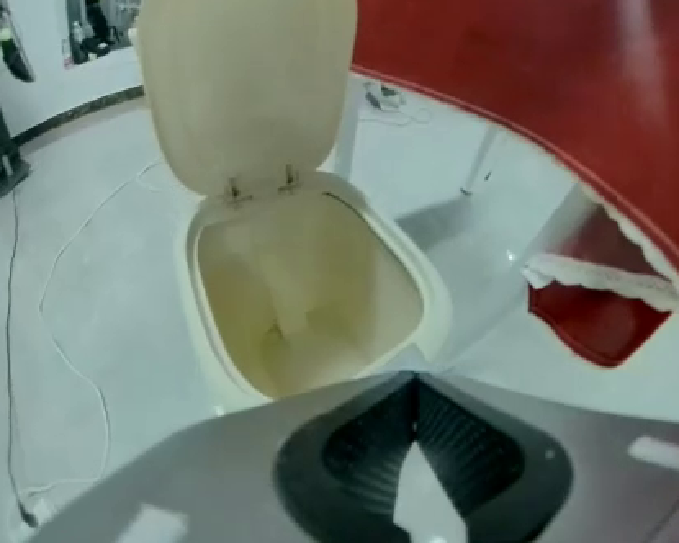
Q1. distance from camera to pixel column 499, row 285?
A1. 68.1 centimetres

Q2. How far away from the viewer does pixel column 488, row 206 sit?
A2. 92.0 centimetres

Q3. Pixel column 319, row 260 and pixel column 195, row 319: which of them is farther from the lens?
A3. Pixel column 319, row 260

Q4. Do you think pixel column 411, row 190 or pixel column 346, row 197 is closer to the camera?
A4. Pixel column 346, row 197

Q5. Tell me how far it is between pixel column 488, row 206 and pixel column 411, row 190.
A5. 36.0 centimetres

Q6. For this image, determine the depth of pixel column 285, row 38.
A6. 16.0 centimetres

